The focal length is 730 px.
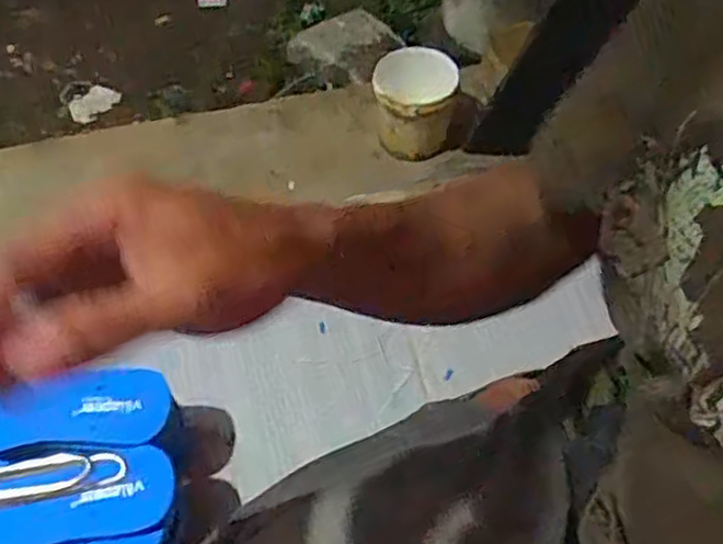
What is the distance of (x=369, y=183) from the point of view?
1.108 m

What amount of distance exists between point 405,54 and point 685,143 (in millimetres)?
841

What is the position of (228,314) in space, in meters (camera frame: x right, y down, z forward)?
(-0.045, 0.014, 0.247)

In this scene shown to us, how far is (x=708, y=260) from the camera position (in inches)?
10.87

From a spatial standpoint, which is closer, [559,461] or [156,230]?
[156,230]

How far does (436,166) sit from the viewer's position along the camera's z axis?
3.613 feet

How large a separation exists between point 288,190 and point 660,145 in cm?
83.7

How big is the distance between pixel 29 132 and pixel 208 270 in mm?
1483

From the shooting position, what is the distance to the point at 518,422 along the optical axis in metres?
0.517

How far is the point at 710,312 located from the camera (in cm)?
27.5

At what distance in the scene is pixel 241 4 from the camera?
63.73 inches

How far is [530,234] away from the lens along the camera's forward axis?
38.7 centimetres

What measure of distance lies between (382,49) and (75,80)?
645mm

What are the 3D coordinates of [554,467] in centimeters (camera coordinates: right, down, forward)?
(12.9, 13.1, 48.8)

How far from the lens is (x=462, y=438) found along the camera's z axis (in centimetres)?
52.1

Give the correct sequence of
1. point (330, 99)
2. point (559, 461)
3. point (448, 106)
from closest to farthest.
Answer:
1. point (559, 461)
2. point (448, 106)
3. point (330, 99)

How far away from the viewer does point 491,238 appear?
0.375 meters

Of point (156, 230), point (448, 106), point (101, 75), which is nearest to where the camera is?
point (156, 230)

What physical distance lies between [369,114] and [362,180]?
11.3 cm

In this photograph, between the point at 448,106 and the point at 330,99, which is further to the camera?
the point at 330,99

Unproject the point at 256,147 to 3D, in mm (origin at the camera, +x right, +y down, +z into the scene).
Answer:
(-161, -191, 1122)

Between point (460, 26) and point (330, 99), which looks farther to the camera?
point (460, 26)

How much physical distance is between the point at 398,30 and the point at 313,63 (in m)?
0.227
